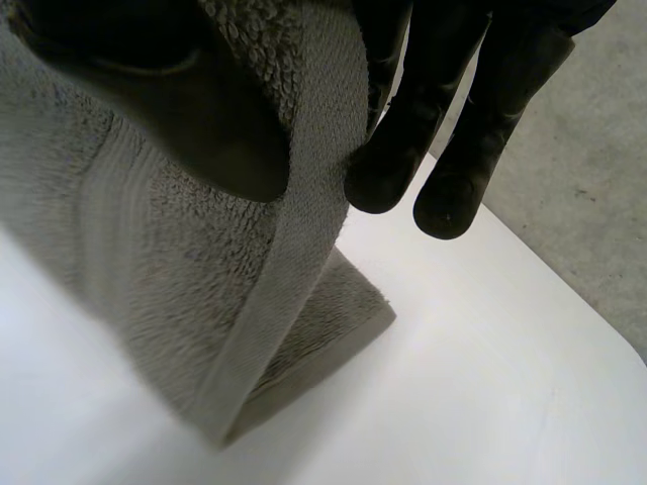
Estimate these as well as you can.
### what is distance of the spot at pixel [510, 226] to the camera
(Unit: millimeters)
625

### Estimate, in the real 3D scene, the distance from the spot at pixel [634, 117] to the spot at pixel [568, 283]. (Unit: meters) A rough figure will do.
0.24

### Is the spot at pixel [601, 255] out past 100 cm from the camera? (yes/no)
no

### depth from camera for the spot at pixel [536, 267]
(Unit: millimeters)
571

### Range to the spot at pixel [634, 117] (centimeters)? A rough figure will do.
50

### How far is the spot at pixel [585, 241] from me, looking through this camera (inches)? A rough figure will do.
22

